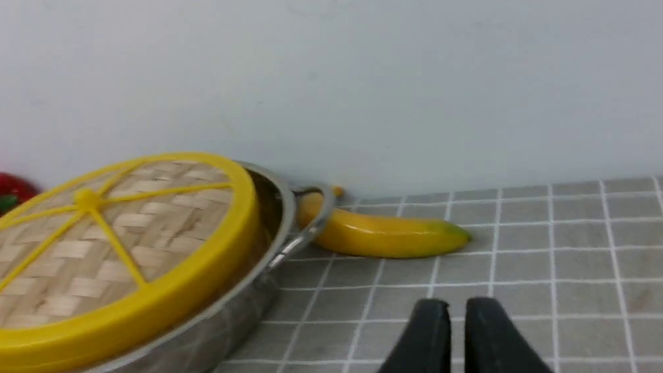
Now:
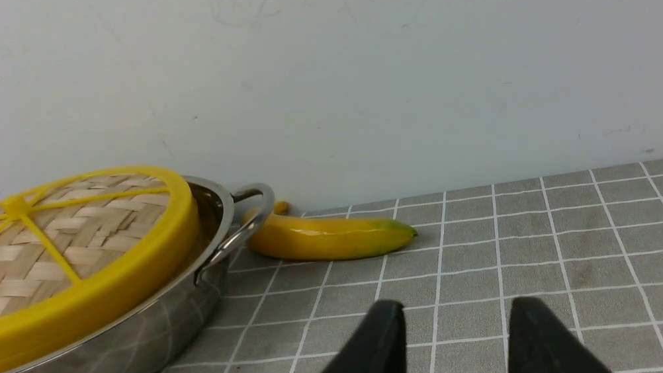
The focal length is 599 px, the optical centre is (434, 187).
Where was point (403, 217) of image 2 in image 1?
[456, 214]
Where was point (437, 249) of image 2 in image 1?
[490, 254]
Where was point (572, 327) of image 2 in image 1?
[625, 356]
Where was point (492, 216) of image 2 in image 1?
[548, 221]
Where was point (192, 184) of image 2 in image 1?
[253, 175]
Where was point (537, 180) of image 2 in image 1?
[597, 184]
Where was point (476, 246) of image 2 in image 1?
[530, 254]
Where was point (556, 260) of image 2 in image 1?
[612, 278]
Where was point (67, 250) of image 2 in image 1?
[134, 250]
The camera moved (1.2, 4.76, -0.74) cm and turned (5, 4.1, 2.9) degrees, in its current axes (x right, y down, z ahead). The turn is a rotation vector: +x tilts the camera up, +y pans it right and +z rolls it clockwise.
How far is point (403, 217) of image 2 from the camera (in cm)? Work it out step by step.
In image 1: (456, 214)
Lens distortion: small
Without the rotation = (456, 214) rotated by (-5, -4.1, -2.9) degrees = (416, 267)
Disparity in y = 267 - 217 = 50 px
Pixels from centre = 267 - 187 = 80 px
Depth = (focal length * move down - pixels from centre * move ahead) / disparity = (599 * 4.76 - 80 * (-0.74)) / 50 = (2851.24 - (-59.2)) / 50 = 2910.44 / 50 = 58.2 cm
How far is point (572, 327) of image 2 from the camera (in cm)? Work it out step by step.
In image 1: (625, 356)
Lens distortion: small
Without the rotation = (625, 356) rotated by (-5, -4.1, -2.9) degrees = (593, 401)
Disparity in y = 401 - 327 = 74 px
Pixels from centre = 401 - 187 = 214 px
Depth = (focal length * move down - pixels from centre * move ahead) / disparity = (599 * 4.76 - 214 * (-0.74)) / 74 = (2851.24 - (-158.36)) / 74 = 3009.6 / 74 = 40.7 cm
